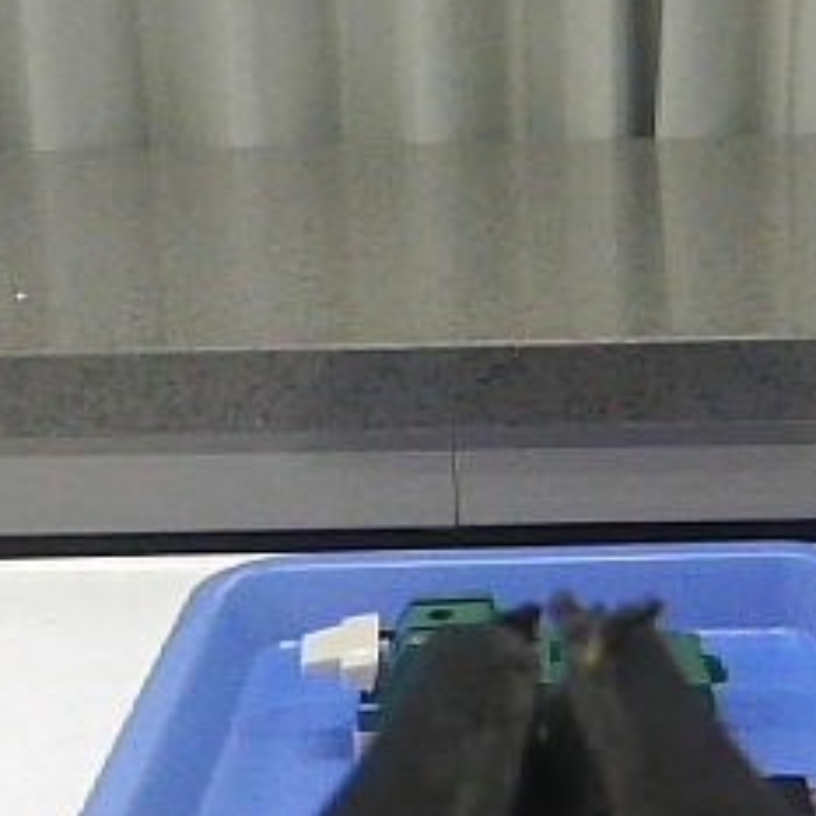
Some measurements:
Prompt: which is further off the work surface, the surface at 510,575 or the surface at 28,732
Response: The surface at 510,575 is higher.

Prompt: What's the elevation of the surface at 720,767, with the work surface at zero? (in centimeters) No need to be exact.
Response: Its height is 25 centimeters.

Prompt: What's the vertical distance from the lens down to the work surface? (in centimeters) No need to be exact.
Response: The camera is at 30 centimeters.

